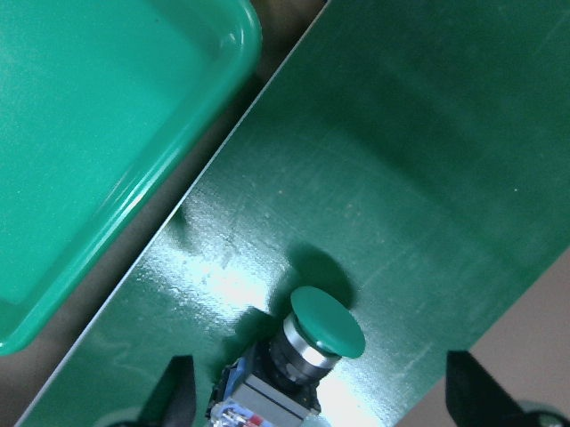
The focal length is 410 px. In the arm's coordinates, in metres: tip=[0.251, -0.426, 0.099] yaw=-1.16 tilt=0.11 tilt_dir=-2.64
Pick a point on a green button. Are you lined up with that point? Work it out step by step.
Green button: pixel (307, 350)
Where the gripper would land: (316, 351)
Gap right in the picture ≈ -0.003 m
Gap up in the picture ≈ 0.000 m
Picture right, in the arm's axes = (cos(yaw), sin(yaw)) = (cos(-1.16), sin(-1.16)) = (0.399, -0.917)
Picture up, in the arm's axes = (-sin(yaw), cos(yaw)) = (0.917, 0.399)
Move = gap right · picture right + gap up · picture up = -0.003 · (0.399, -0.917) + 0.000 · (0.917, 0.399) = (-0.001, 0.003) m
New position = tip + move = (0.251, -0.426) + (-0.001, 0.003) = (0.250, -0.423) m
Length of the move = √((-0.001)² + 0.003²) = 0.003 m
Lined up (within 0.02 m)? 0.003 < 0.02, so yes
